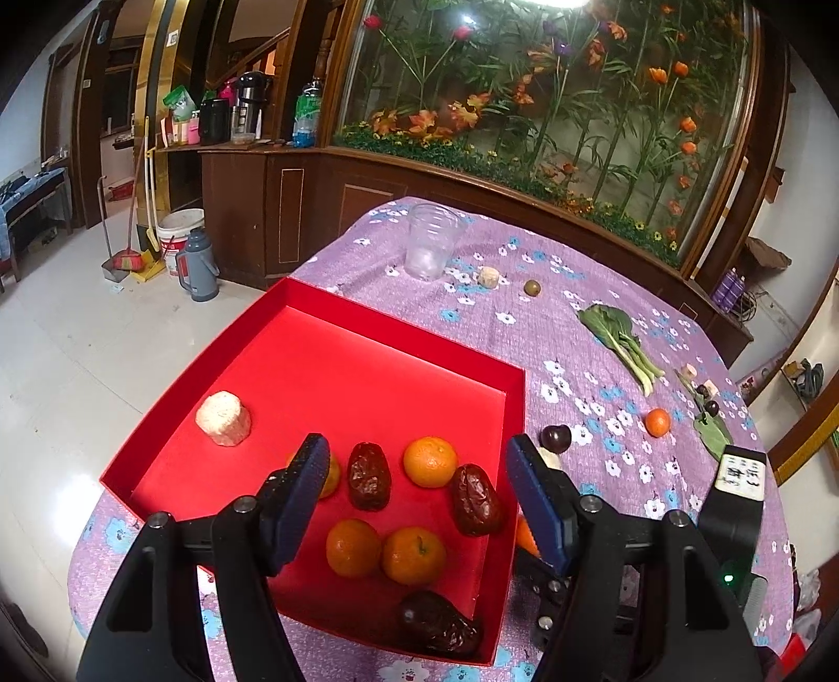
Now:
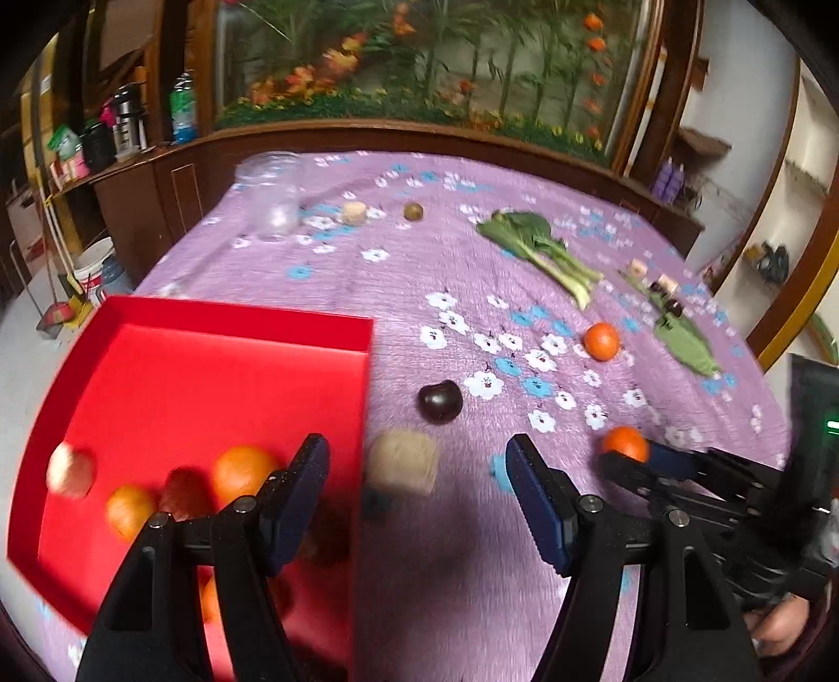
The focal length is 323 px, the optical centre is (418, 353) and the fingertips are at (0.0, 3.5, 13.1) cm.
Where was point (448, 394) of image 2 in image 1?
[563, 435]
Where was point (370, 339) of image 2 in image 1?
[523, 386]
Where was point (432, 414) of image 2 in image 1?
[551, 446]
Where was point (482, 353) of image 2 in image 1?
[580, 412]
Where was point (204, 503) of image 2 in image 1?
[392, 477]
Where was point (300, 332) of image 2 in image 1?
[465, 365]
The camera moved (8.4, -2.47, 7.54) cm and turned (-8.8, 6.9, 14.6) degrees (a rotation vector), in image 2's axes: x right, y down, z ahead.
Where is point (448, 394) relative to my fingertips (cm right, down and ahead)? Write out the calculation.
Match in image 1: (563, 435)
Lens distortion: too large to triangulate
Estimated depth ≈ 19.2 cm
Right of the camera = (x − centre x) × depth / focal length = (448 − 418) × 19.2 / 323 = 1.8 cm
Down from the camera = (y − centre y) × depth / focal length = (394 − 353) × 19.2 / 323 = 2.4 cm
From the fingertips = (right, down, depth) − fingertips = (1.8, 2.4, 19.2) − (0.0, 3.5, 13.1) = (1.8, -1.1, 6.1) cm
If I closed now, would that point be between the fingertips? no
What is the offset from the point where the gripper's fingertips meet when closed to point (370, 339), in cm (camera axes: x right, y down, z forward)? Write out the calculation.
Match in image 1: (523, 386)
Lens distortion: small
Without the rotation = (523, 386) rotated by (8.8, -6.9, -14.6) degrees = (480, 315)
Parallax in x = 480 − 370 = 110 px
Pixels from centre = 480 − 418 = 62 px
Depth = (focal length × move right − pixels from centre × move ahead) / parallax = (323 × 8.4 − 62 × 7.54) / 110 = (2713.2 − 467.48) / 110 = 2245.72 / 110 = 20.4 cm
Right of the camera = (x − centre x) × depth / focal length = (370 − 418) × 20.4 / 323 = -3.0 cm
Down from the camera = (y − centre y) × depth / focal length = (339 − 353) × 20.4 / 323 = -0.9 cm
From the fingertips = (right, down, depth) − fingertips = (-3.0, -0.9, 20.4) − (0.0, 3.5, 13.1) = (-3.0, -4.4, 7.3) cm
If I closed now, would that point be between the fingertips? no
